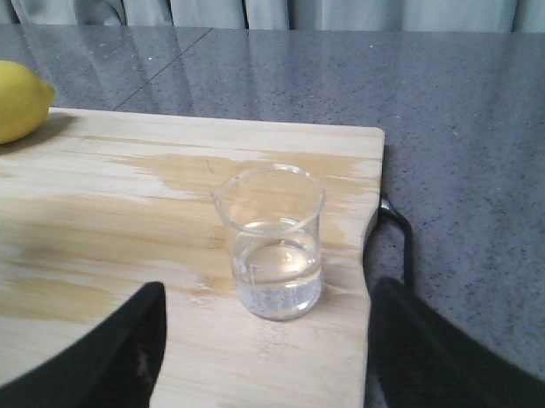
Please tell me the depth of the point at (437, 120) as seen from the camera. Measure in centimeters. Number only. 38.7
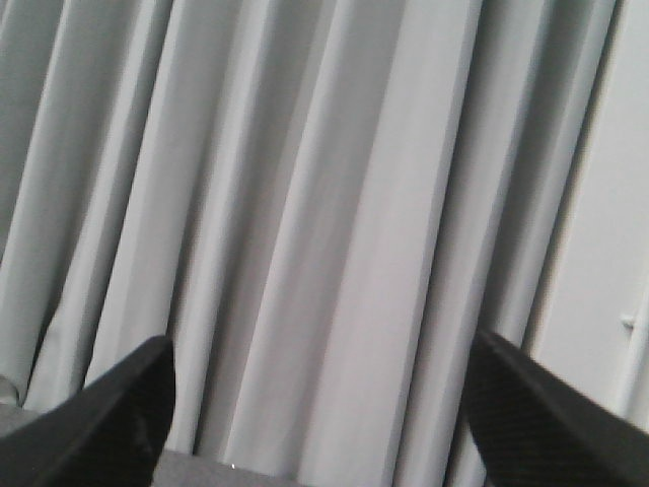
Please tell me the depth of the point at (287, 458) as seen from the camera. Measure in centimeters. Number only. 74.0
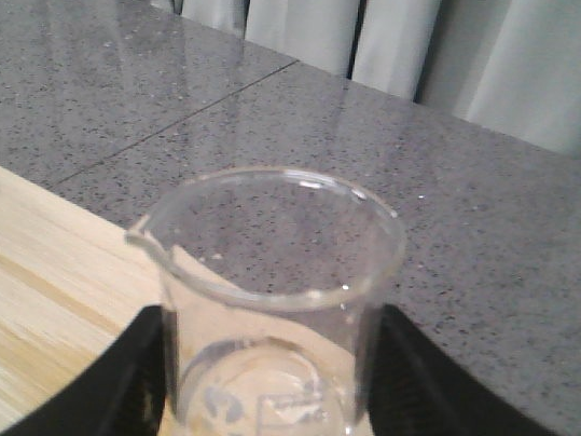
Please tell me the depth of the point at (473, 360) as seen from the camera. Measure in centimeters. Number only. 24.5
